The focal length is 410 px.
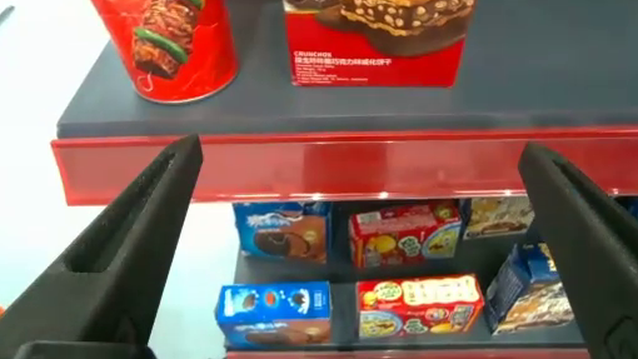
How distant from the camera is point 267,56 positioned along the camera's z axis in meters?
0.248

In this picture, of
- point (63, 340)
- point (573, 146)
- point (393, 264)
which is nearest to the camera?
point (63, 340)

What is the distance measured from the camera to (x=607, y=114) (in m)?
0.206

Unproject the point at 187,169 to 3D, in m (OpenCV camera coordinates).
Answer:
(-0.037, -0.003, 0.117)

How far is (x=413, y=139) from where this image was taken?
0.206m

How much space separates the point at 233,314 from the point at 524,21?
1.324 feet

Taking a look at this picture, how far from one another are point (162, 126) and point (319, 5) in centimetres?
10.1

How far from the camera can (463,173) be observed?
213 mm

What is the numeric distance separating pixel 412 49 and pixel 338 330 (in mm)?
408

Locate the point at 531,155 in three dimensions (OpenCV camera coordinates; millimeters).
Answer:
(62, -7, 118)

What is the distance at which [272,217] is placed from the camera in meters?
0.555

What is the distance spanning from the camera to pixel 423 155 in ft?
0.685

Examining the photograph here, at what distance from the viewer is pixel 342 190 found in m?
0.222

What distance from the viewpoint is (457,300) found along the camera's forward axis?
18.57 inches

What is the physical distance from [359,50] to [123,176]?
142 millimetres

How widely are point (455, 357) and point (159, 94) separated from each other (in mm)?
473

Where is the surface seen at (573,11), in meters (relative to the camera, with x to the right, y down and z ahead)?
(0.175, -0.115, 0.275)

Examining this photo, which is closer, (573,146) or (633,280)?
(633,280)

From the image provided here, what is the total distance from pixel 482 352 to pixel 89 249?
53.0 centimetres

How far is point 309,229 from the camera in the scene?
56.1cm

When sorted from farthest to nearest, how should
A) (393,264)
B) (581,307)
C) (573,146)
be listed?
1. (393,264)
2. (573,146)
3. (581,307)

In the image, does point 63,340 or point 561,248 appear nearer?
point 63,340

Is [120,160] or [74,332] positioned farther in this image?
[120,160]
